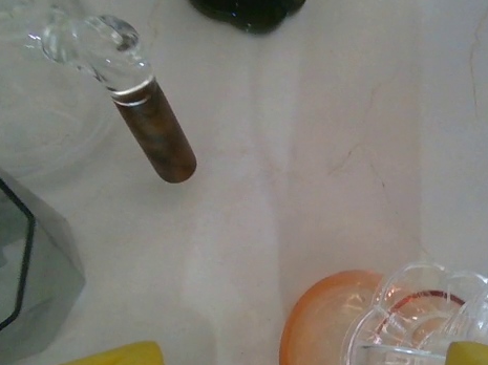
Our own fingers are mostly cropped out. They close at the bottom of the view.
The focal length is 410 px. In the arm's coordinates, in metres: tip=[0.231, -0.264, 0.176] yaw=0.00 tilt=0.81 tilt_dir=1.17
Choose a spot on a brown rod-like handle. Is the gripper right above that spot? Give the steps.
Brown rod-like handle: at (145, 109)
Spot straight below the gripper: (201, 342)
Gap right in the picture ≈ -0.041 m
Gap up in the picture ≈ 0.097 m
Picture right, in the arm's axes = (cos(yaw), sin(yaw)) = (cos(0.00), sin(0.00)) = (1.000, 0.000)
Picture up, in the arm's axes = (-sin(yaw), cos(yaw)) = (0.000, 1.000)
Move = gap right × picture right + gap up × picture up = -0.041 × (1.000, 0.000) + 0.097 × (0.000, 1.000) = (-0.041, 0.097) m
Goal = tip + move = (0.231, -0.264) + (-0.041, 0.097) = (0.190, -0.167) m
Distance to move = √((-0.041)² + 0.097²) = 0.105 m
Lined up (within 0.02 m)? 0.105 ≥ 0.02, so no
